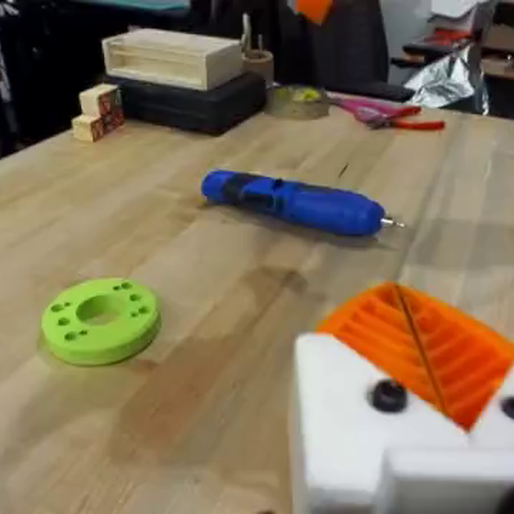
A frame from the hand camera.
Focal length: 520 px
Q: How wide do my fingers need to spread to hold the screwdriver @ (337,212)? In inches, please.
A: approx. 1.7 inches
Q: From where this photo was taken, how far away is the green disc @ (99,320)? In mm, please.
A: approx. 423 millimeters
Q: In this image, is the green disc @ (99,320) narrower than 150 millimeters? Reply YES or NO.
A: YES
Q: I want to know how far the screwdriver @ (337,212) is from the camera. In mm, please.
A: approx. 525 millimeters
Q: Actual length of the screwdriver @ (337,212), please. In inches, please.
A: approx. 9.0 inches
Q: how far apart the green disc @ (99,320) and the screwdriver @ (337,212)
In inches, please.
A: approx. 9.9 inches
